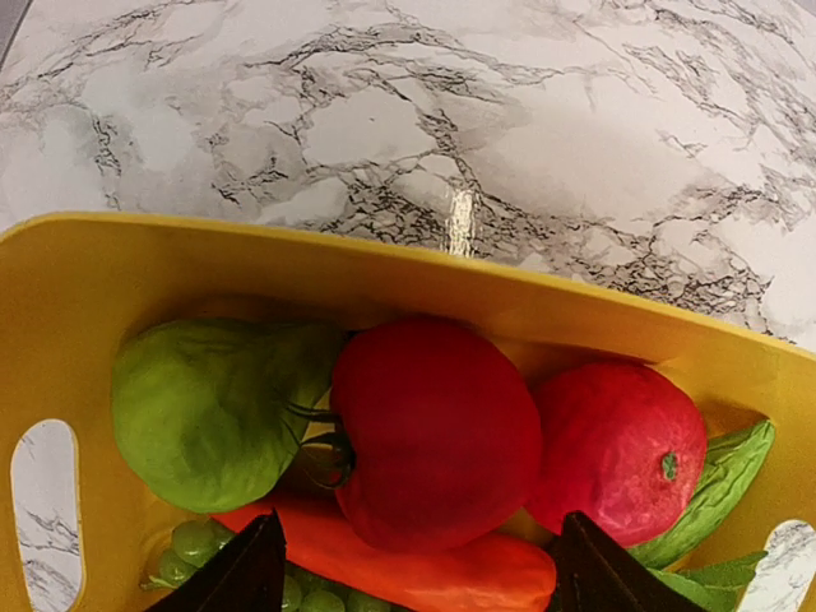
Along the tool axis, the carrot near (381, 561) sits beyond the tool tip by 0.03m.
The gap between the jaw tips and the red round fruit near (434, 432) is about 0.03m.
Pointing the TCP at the carrot near (381, 561) means moving it in the image down.
The carrot near (381, 561) lies to the gripper's left.
